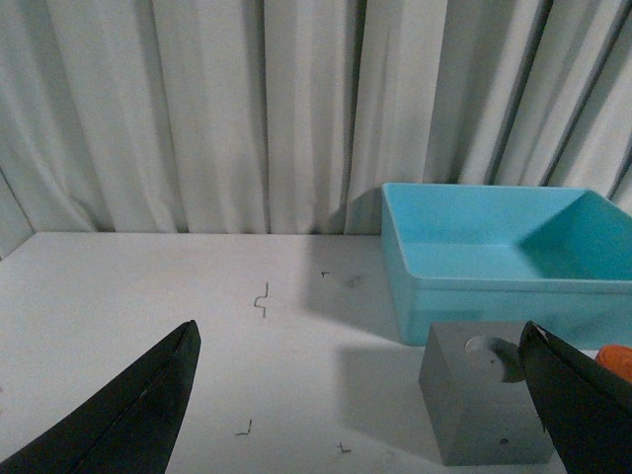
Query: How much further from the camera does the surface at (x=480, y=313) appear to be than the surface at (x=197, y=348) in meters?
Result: around 0.307 metres
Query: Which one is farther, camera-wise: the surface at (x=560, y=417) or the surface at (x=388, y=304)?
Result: the surface at (x=388, y=304)
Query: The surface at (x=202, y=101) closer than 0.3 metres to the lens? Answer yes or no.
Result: no
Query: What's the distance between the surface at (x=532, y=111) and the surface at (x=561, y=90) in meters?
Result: around 0.040 metres
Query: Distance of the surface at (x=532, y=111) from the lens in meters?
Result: around 0.538 metres
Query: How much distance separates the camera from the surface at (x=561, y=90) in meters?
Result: around 0.519 metres
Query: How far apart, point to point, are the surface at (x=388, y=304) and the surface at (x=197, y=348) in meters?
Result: around 0.426 metres
